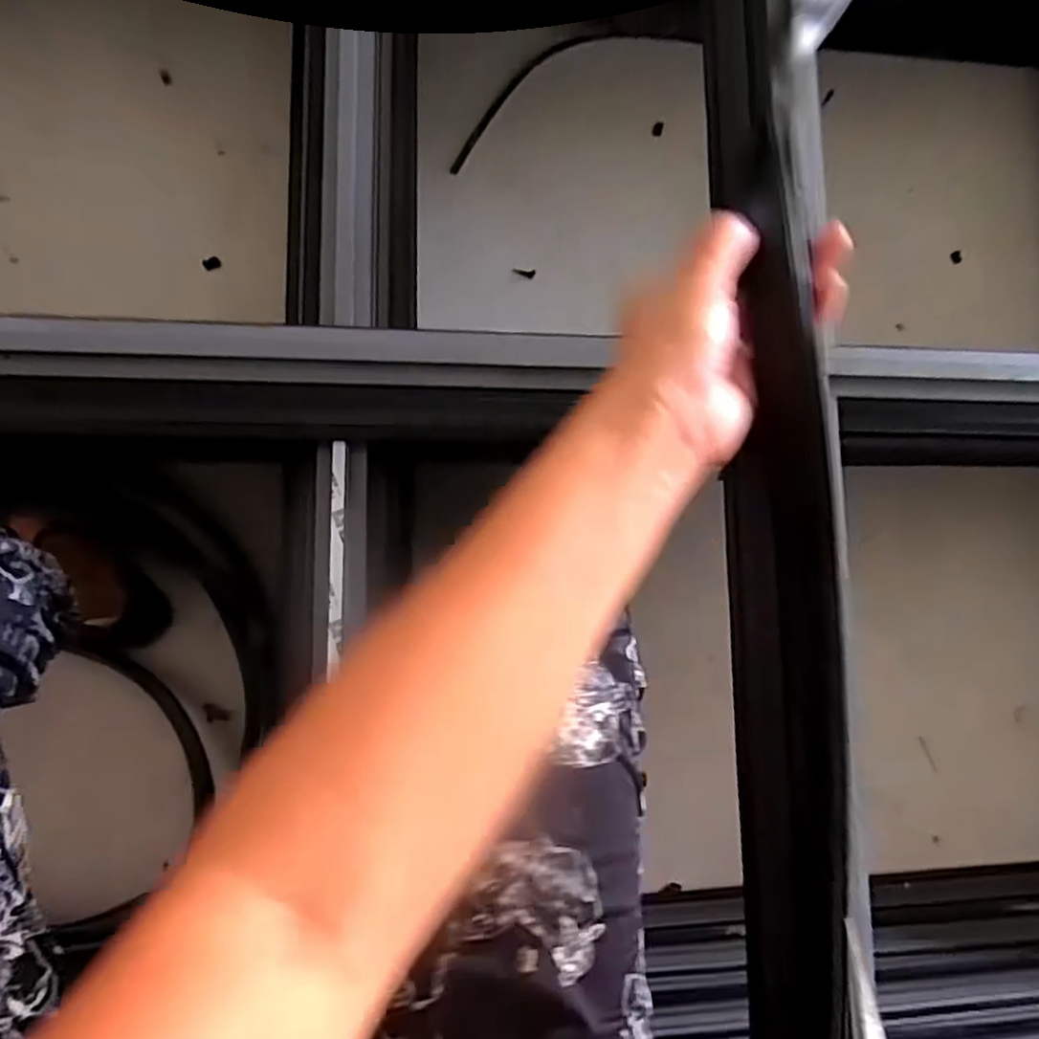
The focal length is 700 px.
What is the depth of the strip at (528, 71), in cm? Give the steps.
Edge pixels: (449, 169), (695, 36)
Physical size ≈ 35.1 cm
Apparent size = sqrt((695 - 449)^2 + (169 - 36)^2) = 280 px
Depth = focal length * physical size / apparent size = 700 * 35.1 / 280 = 87.8 cm
